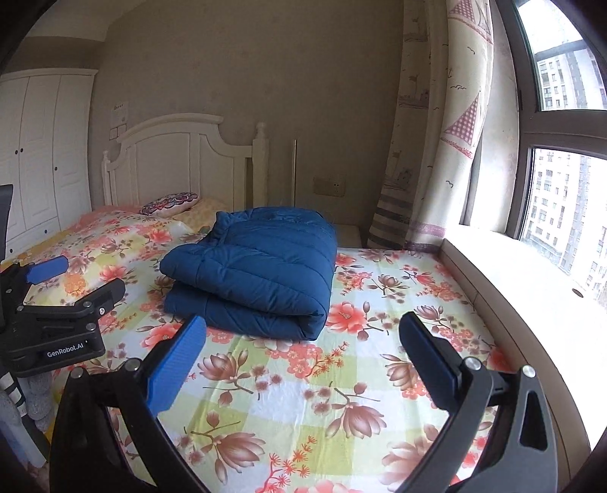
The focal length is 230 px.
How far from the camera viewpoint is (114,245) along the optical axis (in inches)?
18.23

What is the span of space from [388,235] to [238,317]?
0.777 m

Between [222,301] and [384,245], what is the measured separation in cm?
78.1

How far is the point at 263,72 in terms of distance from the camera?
1004 mm

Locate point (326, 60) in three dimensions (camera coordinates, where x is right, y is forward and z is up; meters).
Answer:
(0.121, 0.932, 1.000)

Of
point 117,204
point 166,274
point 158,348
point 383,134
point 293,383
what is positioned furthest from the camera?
point 117,204

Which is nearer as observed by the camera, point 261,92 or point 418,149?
point 418,149

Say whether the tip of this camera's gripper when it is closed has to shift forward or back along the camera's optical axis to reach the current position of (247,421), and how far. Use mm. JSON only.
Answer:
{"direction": "forward", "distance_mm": 59}

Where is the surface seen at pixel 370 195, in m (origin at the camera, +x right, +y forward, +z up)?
(0.359, 1.196, 0.293)

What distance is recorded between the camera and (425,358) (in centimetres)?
8.0

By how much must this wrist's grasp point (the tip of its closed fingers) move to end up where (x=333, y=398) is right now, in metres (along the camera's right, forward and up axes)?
(0.032, 0.093, -0.129)

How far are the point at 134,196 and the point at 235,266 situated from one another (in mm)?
1653

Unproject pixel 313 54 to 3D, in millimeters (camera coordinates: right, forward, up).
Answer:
(54, 927, 1042)

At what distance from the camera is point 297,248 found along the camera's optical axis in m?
0.353

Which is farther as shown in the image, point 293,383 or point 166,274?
point 166,274

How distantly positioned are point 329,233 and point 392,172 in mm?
585

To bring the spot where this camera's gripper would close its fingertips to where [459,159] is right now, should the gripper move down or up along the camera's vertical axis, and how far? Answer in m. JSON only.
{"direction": "up", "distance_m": 0.249}

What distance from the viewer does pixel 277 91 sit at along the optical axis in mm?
1045

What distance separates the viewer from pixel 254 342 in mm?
298

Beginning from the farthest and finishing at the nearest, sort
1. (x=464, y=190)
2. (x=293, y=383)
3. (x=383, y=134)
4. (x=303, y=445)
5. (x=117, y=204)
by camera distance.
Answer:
(x=117, y=204)
(x=383, y=134)
(x=464, y=190)
(x=293, y=383)
(x=303, y=445)

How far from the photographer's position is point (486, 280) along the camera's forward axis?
0.347m

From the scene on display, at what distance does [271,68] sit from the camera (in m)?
0.991

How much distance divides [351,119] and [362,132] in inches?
3.55

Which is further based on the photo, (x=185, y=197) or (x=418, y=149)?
(x=185, y=197)

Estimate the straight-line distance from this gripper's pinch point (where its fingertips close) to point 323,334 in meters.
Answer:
0.210

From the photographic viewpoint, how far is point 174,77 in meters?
1.048

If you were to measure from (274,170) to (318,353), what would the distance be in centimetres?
110.6
